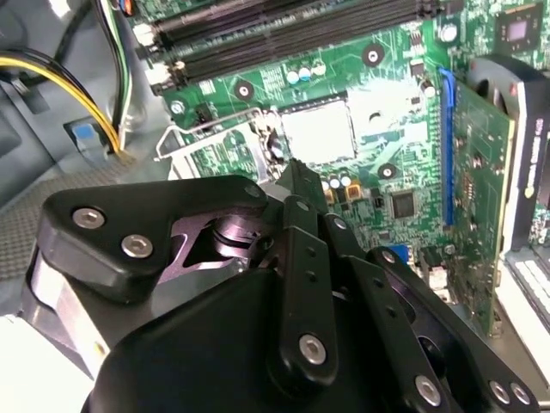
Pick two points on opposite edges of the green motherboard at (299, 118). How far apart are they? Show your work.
Real span ≈ 17.3 cm
Opposite edges: (167, 89), (506, 164)
Span in pixels = √((506 − 167)² + (164 − 89)²) = 347 px
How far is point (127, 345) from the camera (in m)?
0.06
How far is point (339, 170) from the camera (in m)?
0.23
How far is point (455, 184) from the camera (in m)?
0.21
